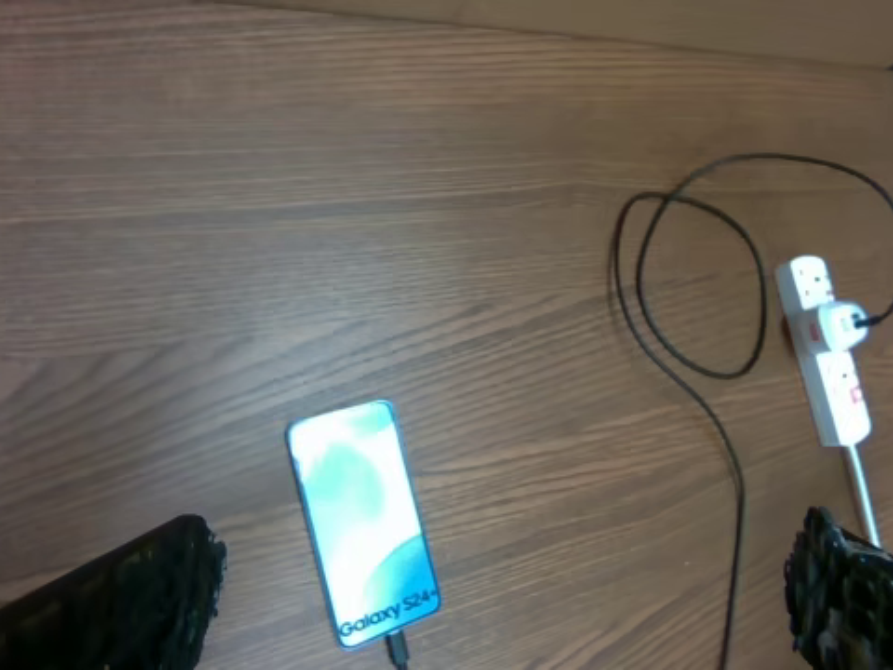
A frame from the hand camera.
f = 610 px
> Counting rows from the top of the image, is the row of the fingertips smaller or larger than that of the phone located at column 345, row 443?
Larger.
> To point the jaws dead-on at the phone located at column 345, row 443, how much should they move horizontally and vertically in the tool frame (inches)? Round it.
Left 5 in, down 7 in.
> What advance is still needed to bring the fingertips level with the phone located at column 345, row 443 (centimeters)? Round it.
28 cm.
